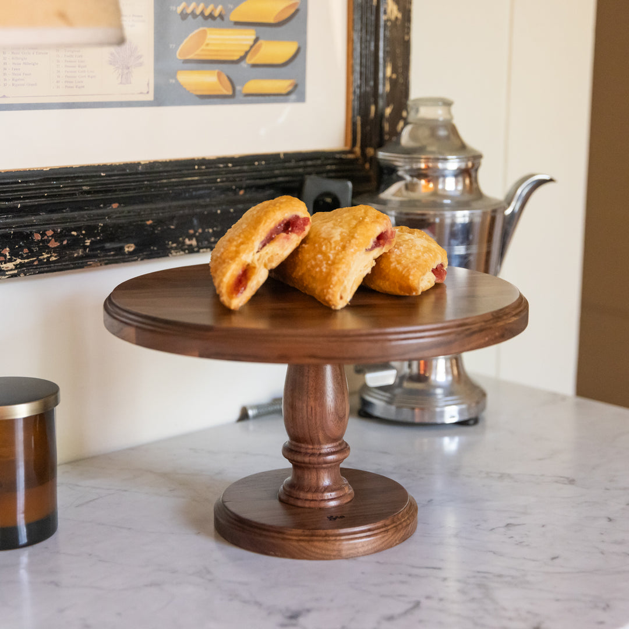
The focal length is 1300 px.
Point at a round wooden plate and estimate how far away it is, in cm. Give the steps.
Location: (315, 324)
Endpoints: (104, 317), (526, 321)
Size in the image = √((526 - 104)² + (321 - 317)²) = 422 px
Actual size ≈ 28.7 cm
Distance = focal length · actual size / size in the image = 1300 · 28.7 / 422 = 88.4 cm
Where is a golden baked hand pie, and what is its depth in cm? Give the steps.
Location: (338, 254)
Endpoints: (295, 287), (384, 214)
Size in the image = √((384 - 295)² + (287 - 214)²) = 115 px
Actual size ≈ 8.3 cm
Distance = focal length · actual size / size in the image = 1300 · 8.3 / 115 = 93.8 cm
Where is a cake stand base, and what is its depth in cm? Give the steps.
Location: (315, 526)
Endpoints: (214, 519), (416, 519)
Size in the image = 416 - 214 = 202 px
Actual size ≈ 14.9 cm
Distance = focal length · actual size / size in the image = 1300 · 14.9 / 202 = 95.9 cm
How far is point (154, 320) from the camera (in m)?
0.878
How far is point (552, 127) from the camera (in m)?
1.476
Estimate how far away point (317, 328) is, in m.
0.858
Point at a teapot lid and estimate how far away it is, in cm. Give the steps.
Location: (427, 138)
Endpoints: (376, 152), (458, 133)
Size in the image = √((458 - 376)² + (152 - 133)²) = 84 px
Actual size ≈ 7.8 cm
Distance = focal length · actual size / size in the image = 1300 · 7.8 / 84 = 120.7 cm
